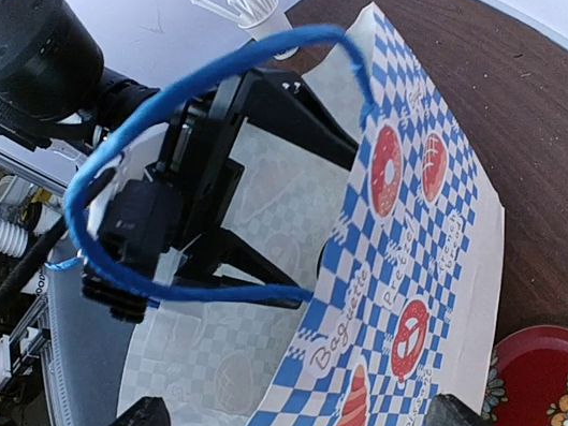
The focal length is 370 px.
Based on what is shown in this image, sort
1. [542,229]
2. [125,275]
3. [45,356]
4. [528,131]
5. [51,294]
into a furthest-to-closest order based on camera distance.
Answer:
[51,294], [45,356], [528,131], [542,229], [125,275]

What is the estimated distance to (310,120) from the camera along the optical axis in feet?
0.504

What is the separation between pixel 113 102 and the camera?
7.01 inches

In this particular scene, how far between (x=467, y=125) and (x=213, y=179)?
40.0cm

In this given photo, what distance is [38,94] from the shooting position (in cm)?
13.8

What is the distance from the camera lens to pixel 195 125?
0.523ft

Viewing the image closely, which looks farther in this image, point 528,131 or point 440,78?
point 440,78

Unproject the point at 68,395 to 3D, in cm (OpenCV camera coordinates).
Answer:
(-49.6, 41.0, 65.8)

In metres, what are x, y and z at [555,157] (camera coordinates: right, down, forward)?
(0.335, -0.073, 0.360)

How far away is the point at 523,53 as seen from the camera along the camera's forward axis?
1.403ft

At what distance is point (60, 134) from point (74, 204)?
0.127 metres

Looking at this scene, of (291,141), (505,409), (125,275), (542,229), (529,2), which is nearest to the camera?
(125,275)

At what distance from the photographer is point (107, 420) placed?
567 mm

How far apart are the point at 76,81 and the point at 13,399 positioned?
1.217 m

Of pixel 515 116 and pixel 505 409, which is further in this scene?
pixel 515 116

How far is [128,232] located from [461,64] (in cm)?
54.1

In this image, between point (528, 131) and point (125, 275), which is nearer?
point (125, 275)

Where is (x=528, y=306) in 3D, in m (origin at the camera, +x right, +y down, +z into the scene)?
(0.264, 0.099, 0.323)

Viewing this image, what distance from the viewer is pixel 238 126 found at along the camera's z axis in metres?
0.162

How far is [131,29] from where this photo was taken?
70.5cm

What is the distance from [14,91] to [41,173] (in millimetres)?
875

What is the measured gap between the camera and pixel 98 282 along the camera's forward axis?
10.5 centimetres

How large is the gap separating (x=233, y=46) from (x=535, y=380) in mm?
907
